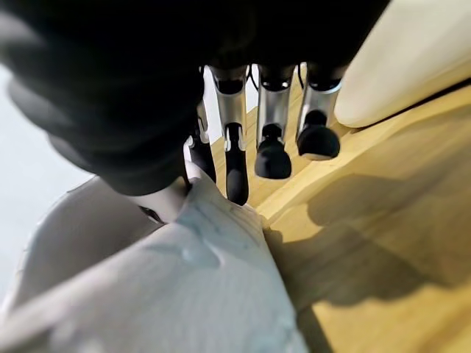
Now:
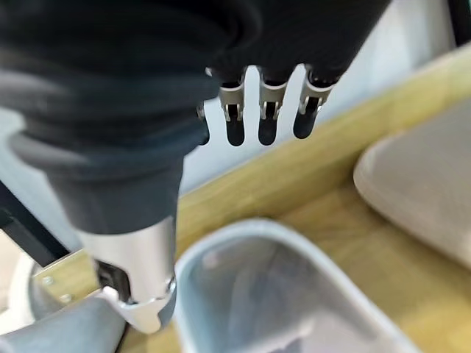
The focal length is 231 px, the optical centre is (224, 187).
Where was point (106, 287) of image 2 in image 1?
on the gripper
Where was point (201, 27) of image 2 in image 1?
on the gripper
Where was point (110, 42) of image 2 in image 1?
on the gripper
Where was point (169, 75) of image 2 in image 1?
on the gripper
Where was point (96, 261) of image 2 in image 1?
on the gripper
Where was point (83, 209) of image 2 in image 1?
on the gripper
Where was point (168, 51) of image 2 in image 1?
on the gripper
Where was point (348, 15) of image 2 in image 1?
on the gripper
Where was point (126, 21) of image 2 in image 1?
on the gripper
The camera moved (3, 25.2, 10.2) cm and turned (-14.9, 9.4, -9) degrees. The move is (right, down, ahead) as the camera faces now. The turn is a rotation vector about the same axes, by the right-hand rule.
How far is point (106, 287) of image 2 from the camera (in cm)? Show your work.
Match in image 1: it moves with the camera, so can't triangulate
Estimated depth ≈ 7.3 cm
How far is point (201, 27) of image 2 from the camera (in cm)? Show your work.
Match in image 1: it moves with the camera, so can't triangulate
Estimated depth ≈ 4.8 cm
